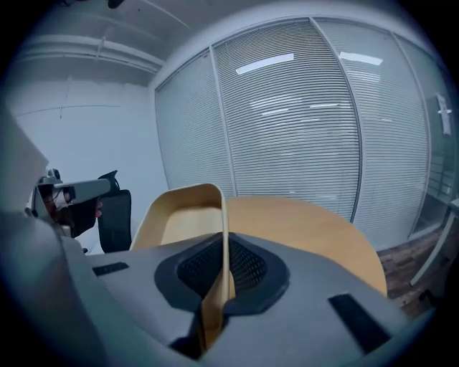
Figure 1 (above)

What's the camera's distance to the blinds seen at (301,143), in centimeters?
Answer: about 68.8 centimetres
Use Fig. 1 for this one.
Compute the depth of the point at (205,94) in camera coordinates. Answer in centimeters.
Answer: about 90.4 centimetres
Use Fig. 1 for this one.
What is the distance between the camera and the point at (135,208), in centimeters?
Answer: about 117.5 centimetres
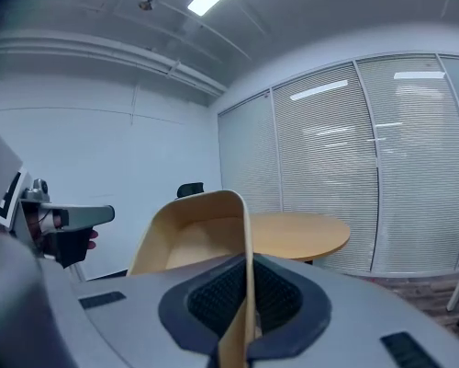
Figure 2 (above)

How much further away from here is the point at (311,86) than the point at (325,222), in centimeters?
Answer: about 33.1 centimetres
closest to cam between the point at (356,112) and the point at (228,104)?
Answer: the point at (356,112)
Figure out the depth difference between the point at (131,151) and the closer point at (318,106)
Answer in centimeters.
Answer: about 50.5 centimetres
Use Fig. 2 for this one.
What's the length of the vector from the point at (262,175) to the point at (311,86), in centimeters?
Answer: about 129.7 centimetres
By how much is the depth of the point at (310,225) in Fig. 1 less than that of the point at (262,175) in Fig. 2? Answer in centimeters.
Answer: 144.0 centimetres
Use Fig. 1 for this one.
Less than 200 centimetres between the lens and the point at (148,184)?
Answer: yep
